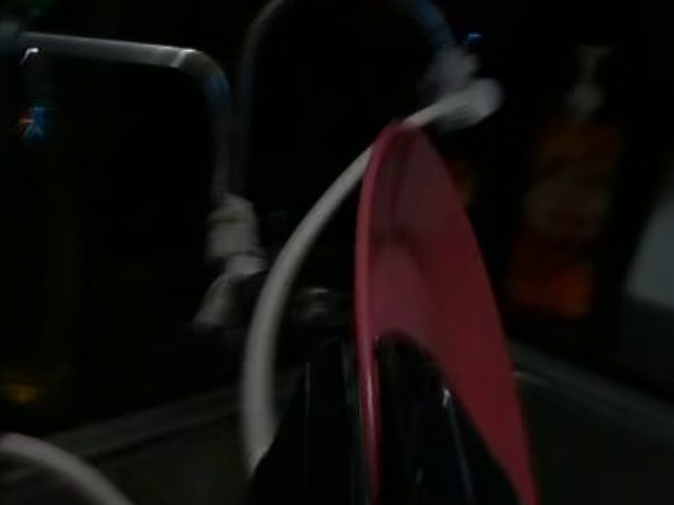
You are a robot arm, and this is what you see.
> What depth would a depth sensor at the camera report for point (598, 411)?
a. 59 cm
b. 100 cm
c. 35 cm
a. 59 cm
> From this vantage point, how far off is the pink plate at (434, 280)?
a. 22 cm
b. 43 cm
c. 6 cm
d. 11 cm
a. 22 cm
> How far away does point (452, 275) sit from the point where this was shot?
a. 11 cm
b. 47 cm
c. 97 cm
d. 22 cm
d. 22 cm
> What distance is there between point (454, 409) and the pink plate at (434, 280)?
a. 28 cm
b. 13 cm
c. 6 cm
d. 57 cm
b. 13 cm
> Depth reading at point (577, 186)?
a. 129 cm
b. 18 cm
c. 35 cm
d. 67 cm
d. 67 cm
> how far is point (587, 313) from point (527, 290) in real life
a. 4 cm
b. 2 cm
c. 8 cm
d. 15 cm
c. 8 cm
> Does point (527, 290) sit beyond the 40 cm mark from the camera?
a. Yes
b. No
a. Yes
